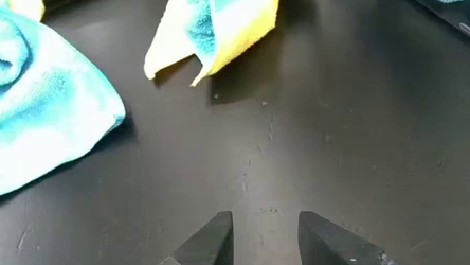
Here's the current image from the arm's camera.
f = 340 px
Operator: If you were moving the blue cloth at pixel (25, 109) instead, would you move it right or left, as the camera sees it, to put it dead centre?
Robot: right
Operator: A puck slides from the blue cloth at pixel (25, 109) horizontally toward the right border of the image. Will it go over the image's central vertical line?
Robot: yes
